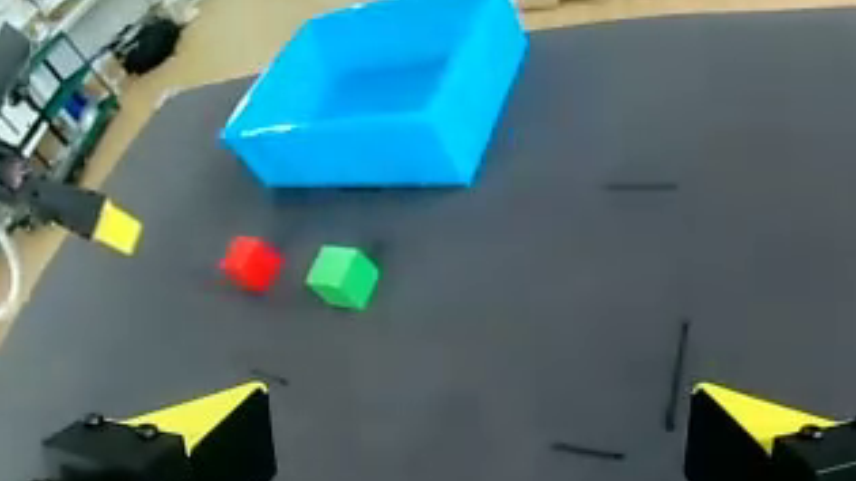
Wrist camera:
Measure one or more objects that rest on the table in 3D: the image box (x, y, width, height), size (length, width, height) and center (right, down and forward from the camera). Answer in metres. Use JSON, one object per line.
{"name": "green cube", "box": [307, 245, 73, 65], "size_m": [0.036, 0.033, 0.027], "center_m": [-0.054, 0.028, 0.379]}

